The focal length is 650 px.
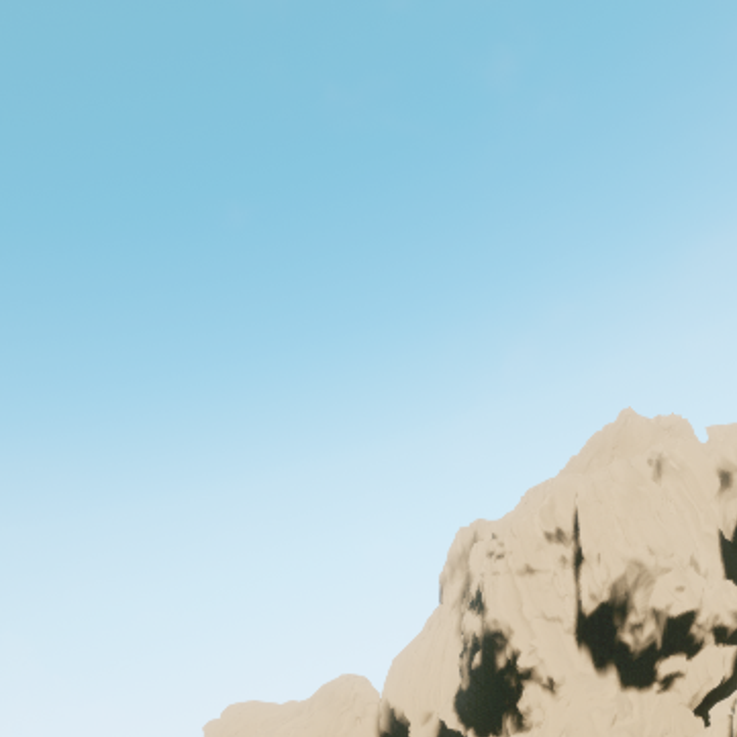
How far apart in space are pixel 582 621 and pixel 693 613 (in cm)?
1068

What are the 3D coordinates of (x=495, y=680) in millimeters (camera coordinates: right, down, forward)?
(11446, 27712, 61357)

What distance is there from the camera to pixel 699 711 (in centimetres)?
6121

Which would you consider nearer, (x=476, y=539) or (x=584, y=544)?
(x=584, y=544)

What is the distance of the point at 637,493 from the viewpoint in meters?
63.1

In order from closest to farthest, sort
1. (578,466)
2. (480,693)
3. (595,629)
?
(595,629) < (480,693) < (578,466)

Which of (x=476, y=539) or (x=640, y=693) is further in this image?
(x=476, y=539)

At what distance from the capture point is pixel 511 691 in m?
60.1

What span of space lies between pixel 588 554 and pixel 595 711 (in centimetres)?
1244

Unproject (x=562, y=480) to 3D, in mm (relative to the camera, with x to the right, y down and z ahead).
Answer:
(18493, 10420, 63155)

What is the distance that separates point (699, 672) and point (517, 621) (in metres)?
17.0

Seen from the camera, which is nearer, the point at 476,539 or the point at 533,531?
the point at 533,531

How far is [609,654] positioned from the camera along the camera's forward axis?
60.3 meters

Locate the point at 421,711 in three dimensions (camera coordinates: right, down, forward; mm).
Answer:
(5900, 36976, 74826)

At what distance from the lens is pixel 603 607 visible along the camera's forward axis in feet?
192

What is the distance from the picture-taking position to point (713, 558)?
6711 centimetres

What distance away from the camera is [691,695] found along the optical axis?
198 feet

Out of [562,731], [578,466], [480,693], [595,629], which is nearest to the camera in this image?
[562,731]

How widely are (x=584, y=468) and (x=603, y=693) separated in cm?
2518

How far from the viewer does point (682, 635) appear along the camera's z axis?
61507 mm

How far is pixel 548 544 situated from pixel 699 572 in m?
15.9

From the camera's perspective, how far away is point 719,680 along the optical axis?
194ft

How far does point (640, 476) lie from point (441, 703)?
32.1 meters
